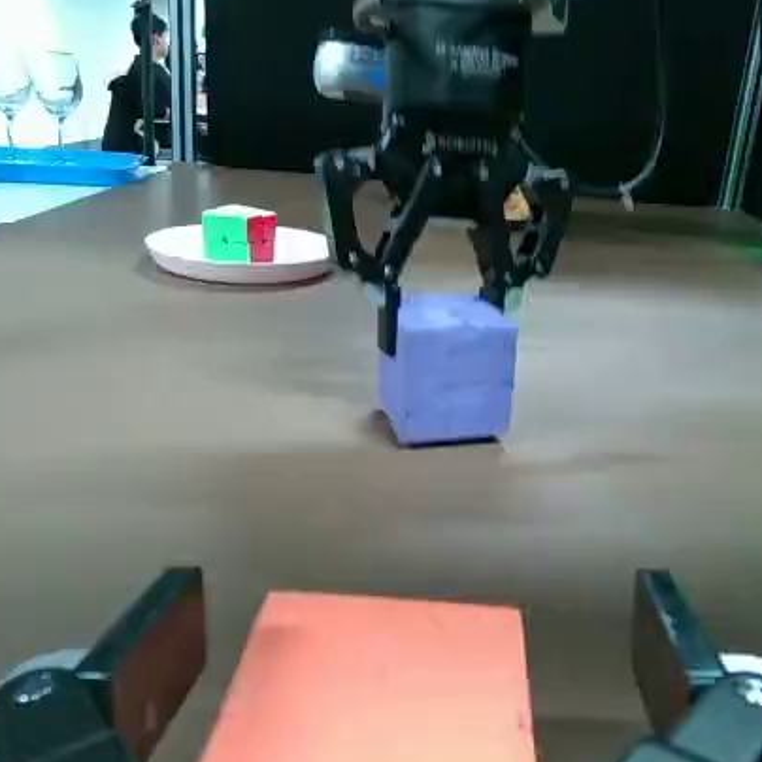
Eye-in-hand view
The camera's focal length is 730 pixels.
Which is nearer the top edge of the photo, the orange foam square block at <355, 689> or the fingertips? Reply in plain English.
The fingertips are closer to the top edge than the orange foam square block at <355, 689>.

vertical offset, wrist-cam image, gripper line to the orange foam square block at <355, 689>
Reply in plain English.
In the eye-in-hand camera, the up/down gap between the gripper's aim and the orange foam square block at <355, 689> is 0.7 inches down.

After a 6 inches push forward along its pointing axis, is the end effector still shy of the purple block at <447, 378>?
Yes

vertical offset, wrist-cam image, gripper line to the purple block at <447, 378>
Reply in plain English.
Viewed through the wrist-mounted camera, the purple block at <447, 378> is displaced vertically from the gripper's boresight by 0.2 inches up.

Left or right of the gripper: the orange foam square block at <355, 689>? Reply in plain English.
In the photo, the orange foam square block at <355, 689> is found to the left of the gripper.

